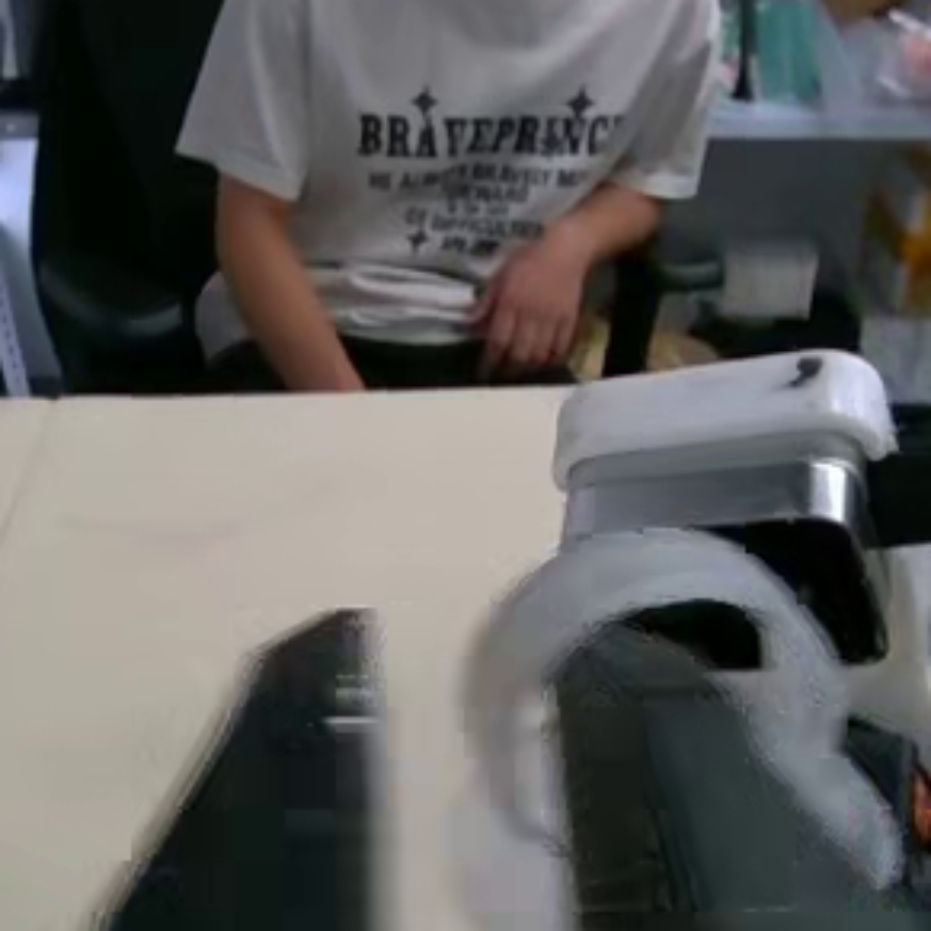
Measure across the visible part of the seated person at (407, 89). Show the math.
Actual size ≈ 49.9 cm
Edges: (196, 89), (715, 89)
Size in pixels = 715 − 196 = 519 px
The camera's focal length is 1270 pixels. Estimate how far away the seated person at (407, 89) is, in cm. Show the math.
Distance from the camera = focal length × actual size ÷ size in pixels = 1270 × 49.9 ÷ 519 = 122.1 cm
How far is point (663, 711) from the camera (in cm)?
8.1
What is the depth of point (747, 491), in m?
0.17
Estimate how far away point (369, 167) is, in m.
1.17
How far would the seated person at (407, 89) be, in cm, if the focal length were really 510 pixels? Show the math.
Distance from the camera = focal length × actual size ÷ size in pixels = 510 × 49.9 ÷ 519 = 49.0 cm
